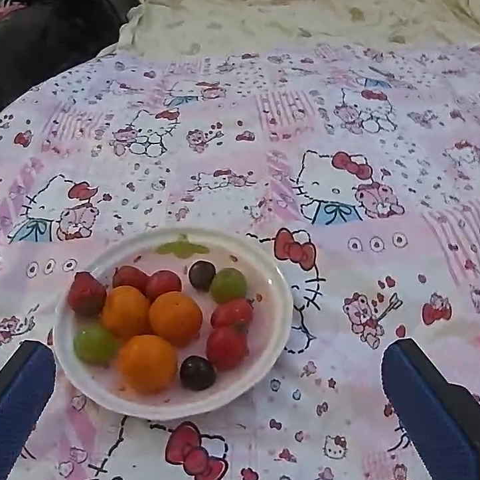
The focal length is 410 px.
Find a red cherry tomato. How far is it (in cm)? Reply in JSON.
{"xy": [232, 313], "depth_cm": 32.2}
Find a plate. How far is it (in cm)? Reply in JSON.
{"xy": [184, 246], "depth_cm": 39.6}
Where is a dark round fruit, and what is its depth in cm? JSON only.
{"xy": [195, 372], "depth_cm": 28.9}
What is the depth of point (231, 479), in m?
0.227
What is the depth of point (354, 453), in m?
0.227
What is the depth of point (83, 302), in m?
0.332
